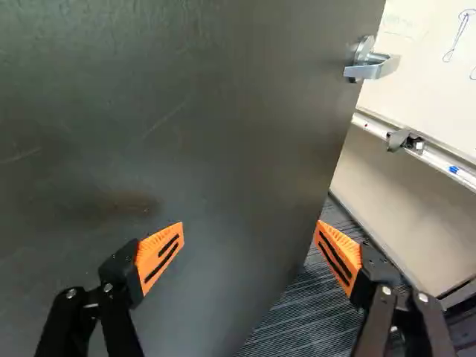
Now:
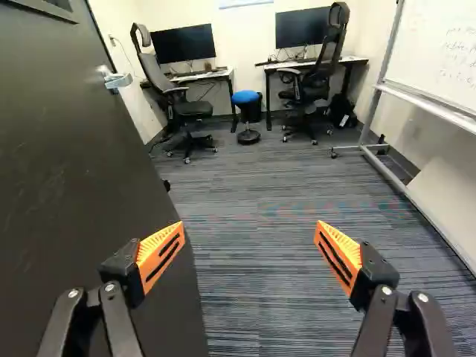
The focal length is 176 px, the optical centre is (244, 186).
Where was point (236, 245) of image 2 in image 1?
hidden
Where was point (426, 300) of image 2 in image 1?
on the gripper
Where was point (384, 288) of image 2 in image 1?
on the gripper
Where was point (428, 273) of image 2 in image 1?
hidden
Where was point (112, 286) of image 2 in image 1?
on the gripper
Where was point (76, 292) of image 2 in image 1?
on the gripper
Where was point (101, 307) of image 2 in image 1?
on the gripper
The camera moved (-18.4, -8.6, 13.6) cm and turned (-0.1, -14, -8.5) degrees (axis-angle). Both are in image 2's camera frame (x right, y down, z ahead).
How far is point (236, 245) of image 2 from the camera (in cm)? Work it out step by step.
Same point in image 1: hidden, so can't triangulate
Depth by eye ≈ 116.1 cm
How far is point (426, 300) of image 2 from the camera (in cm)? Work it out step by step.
Same point in image 1: it moves with the camera, so can't triangulate
Depth by eye ≈ 9.3 cm
